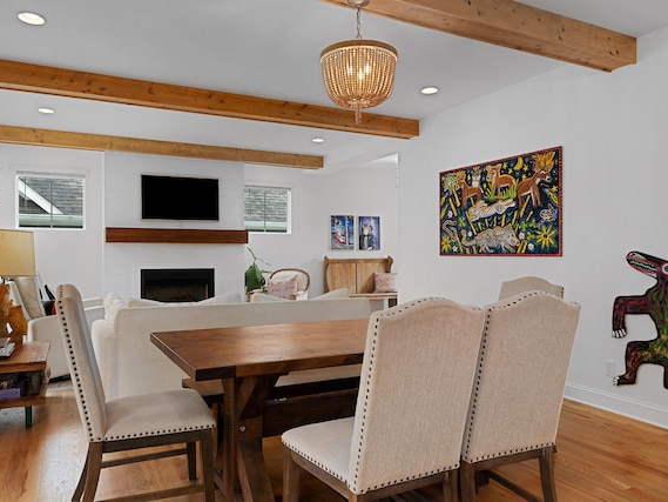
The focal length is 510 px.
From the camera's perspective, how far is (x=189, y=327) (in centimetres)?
335

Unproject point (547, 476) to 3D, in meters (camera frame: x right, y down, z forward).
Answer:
(0.85, 0.90, 2.07)

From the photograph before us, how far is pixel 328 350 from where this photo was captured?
2147 mm

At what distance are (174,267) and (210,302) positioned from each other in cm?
374

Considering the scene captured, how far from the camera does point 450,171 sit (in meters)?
5.15

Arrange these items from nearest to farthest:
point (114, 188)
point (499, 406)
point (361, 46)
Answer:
1. point (499, 406)
2. point (361, 46)
3. point (114, 188)

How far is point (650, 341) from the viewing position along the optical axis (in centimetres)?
346

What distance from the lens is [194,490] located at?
2.08 meters

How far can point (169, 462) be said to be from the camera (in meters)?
2.69

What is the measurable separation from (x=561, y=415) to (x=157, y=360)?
108 inches

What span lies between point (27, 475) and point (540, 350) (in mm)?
2462

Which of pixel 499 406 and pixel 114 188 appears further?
pixel 114 188

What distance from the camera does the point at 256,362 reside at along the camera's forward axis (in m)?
1.90

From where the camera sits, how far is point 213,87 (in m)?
4.48

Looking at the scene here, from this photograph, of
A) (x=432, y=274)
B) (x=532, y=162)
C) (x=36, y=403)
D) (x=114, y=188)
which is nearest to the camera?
(x=36, y=403)

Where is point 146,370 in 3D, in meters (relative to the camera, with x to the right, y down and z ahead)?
(-1.21, 0.77, 3.29)

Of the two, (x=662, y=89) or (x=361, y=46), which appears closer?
(x=361, y=46)

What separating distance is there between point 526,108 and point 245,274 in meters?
4.84

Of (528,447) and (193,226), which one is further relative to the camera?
(193,226)

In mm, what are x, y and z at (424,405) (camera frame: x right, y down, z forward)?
(291, 496, 1668)

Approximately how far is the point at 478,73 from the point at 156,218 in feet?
15.1

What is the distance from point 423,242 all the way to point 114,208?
406cm

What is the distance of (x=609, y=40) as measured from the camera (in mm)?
3414
